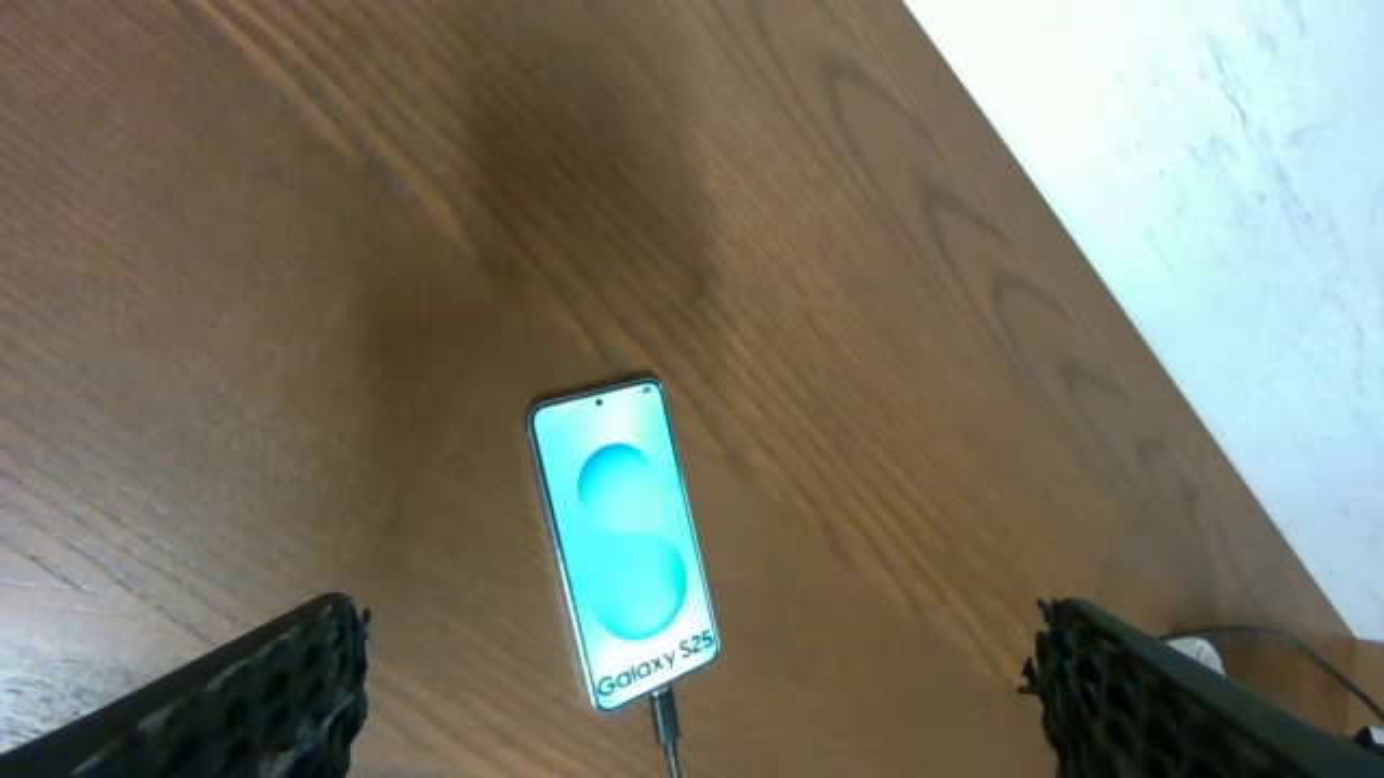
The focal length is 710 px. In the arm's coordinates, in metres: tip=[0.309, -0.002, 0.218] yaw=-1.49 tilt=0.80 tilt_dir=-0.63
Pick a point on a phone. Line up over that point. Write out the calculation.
Phone: at (632, 571)
Going straight down, the gripper lands at: (376, 526)
Error right in the picture ≈ 0.112 m
Error up in the picture ≈ -0.024 m
Picture right, in the arm's axes = (cos(yaw), sin(yaw)) = (cos(-1.49), sin(-1.49)) = (0.081, -0.997)
Picture up, in the arm's axes = (-sin(yaw), cos(yaw)) = (0.997, 0.081)
Move = error right × picture right + error up × picture up = 0.112 × (0.081, -0.997) + (-0.024) × (0.997, 0.081) = (-0.015, -0.114) m
Target = tip + move = (0.309, -0.002) + (-0.015, -0.114) = (0.294, -0.116) m
Length of the move = √((-0.015)² + (-0.114)²) = 0.115 m
Lined up before the move (within 0.02 m)? 0.115 ≥ 0.02, so no
